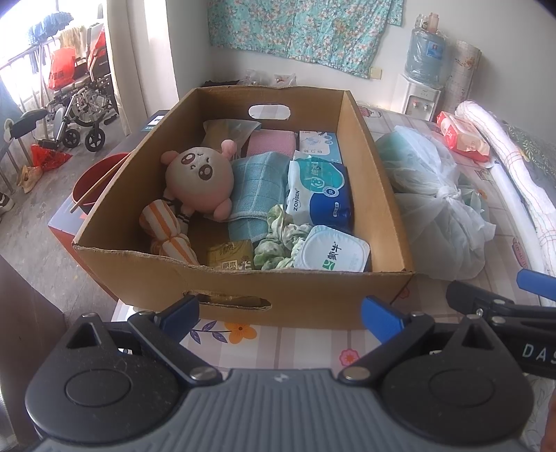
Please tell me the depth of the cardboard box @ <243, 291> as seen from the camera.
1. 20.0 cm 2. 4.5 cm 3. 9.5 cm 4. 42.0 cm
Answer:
1
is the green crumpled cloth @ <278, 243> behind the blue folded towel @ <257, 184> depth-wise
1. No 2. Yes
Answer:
1
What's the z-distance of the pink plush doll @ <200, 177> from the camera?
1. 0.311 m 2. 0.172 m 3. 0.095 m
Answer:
1
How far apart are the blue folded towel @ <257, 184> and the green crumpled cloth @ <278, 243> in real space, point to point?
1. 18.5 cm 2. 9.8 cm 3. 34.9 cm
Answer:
2
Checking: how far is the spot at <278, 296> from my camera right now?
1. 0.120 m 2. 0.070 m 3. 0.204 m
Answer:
3
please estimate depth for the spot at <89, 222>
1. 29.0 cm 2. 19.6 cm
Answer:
2
